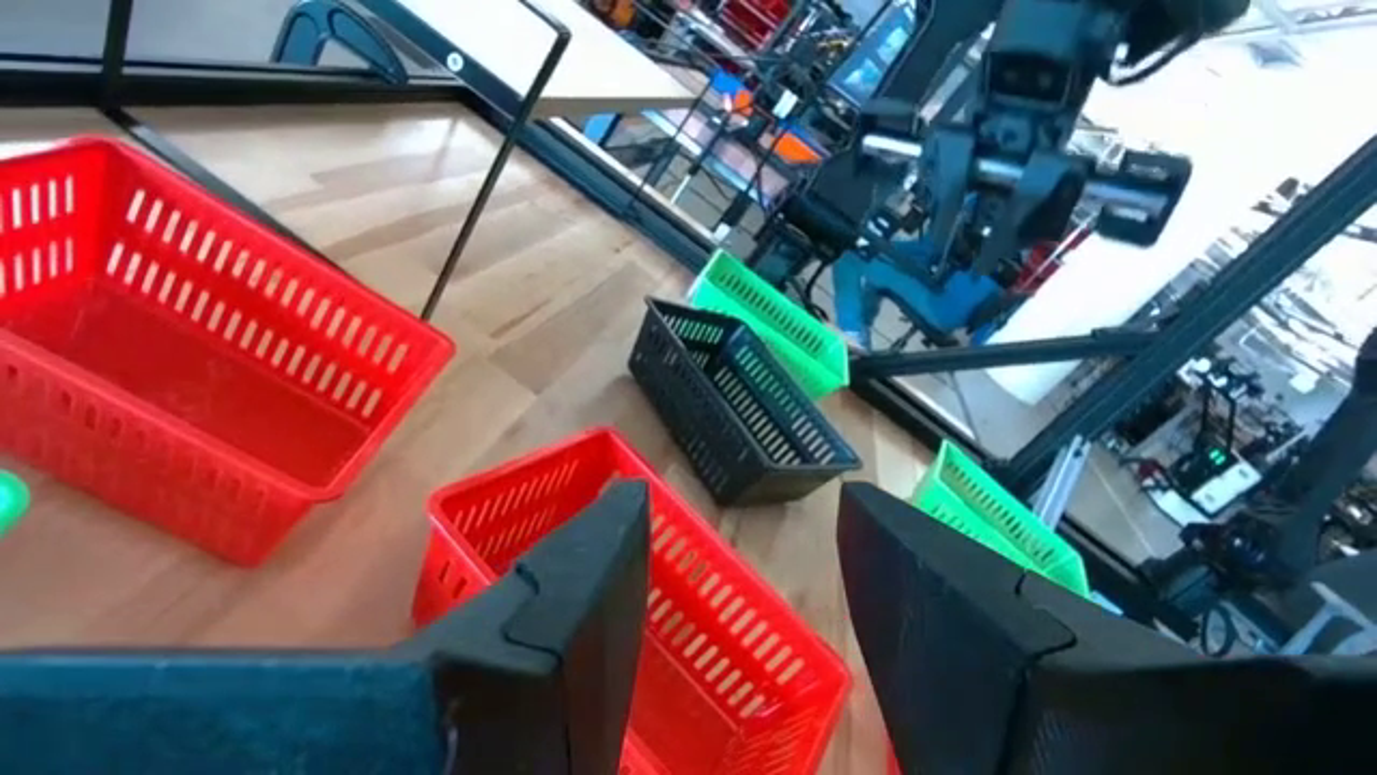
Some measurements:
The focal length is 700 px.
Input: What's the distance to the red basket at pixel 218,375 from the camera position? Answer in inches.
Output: About 11.1 in
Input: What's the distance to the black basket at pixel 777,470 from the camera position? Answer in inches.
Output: About 16.6 in
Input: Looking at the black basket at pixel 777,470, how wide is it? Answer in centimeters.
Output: About 16.3 cm
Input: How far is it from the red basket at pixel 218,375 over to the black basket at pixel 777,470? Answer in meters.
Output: About 0.288 m
